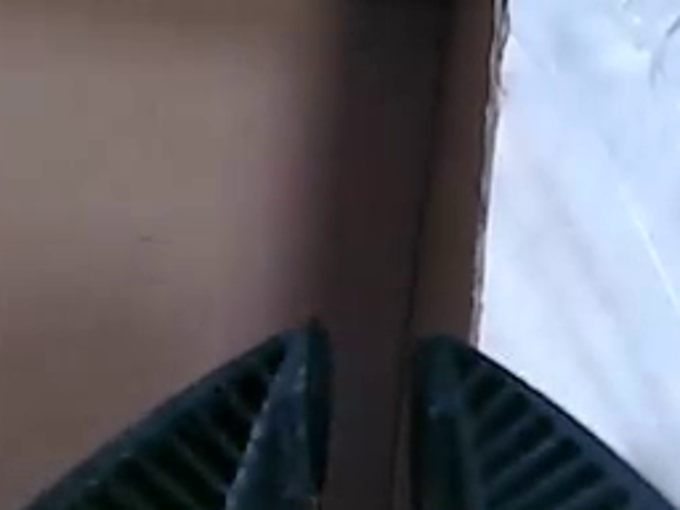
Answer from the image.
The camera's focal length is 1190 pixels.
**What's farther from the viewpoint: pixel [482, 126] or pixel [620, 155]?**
pixel [620, 155]

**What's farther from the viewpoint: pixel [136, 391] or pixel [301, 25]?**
pixel [301, 25]

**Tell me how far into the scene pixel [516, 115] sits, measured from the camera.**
approx. 22.2 cm

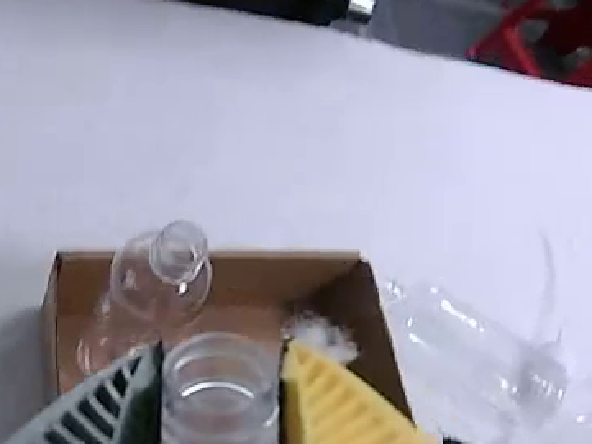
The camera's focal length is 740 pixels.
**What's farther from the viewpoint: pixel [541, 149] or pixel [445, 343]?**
pixel [541, 149]

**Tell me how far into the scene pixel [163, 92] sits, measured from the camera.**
approx. 44.7 cm

